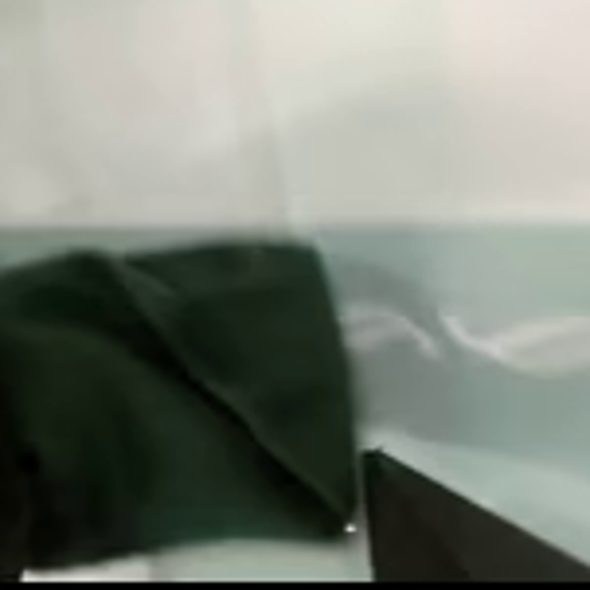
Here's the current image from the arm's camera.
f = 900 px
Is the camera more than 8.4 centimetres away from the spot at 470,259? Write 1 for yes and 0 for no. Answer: 1
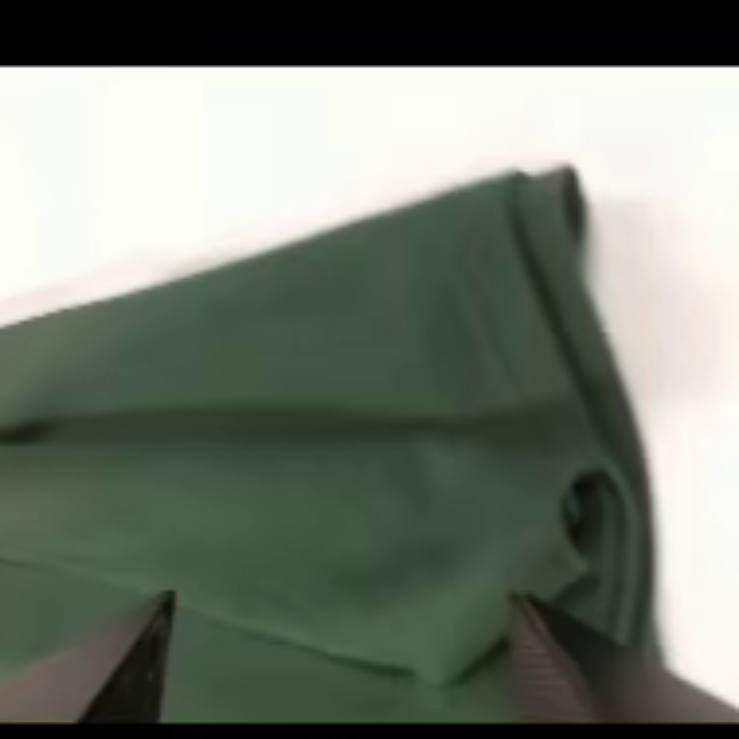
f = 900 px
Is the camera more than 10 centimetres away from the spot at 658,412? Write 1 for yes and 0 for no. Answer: 1
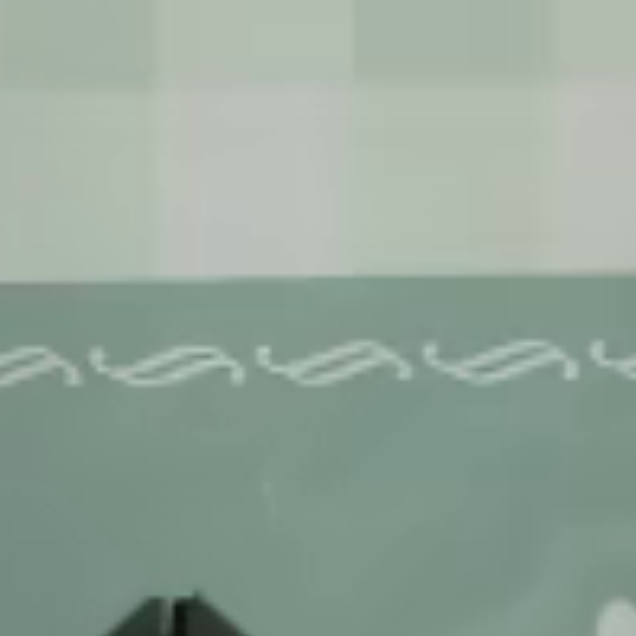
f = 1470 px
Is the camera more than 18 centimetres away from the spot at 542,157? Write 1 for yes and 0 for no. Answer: 1
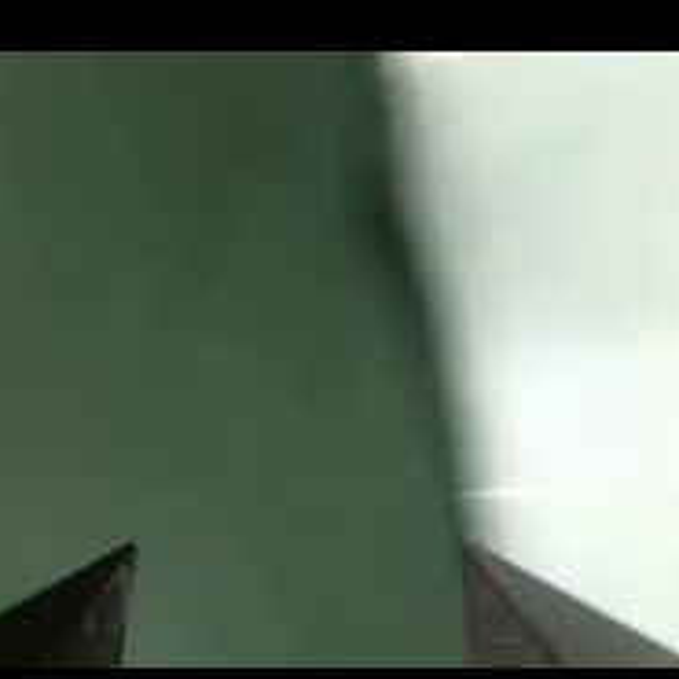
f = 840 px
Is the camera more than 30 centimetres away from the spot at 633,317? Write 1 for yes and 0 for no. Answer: 0
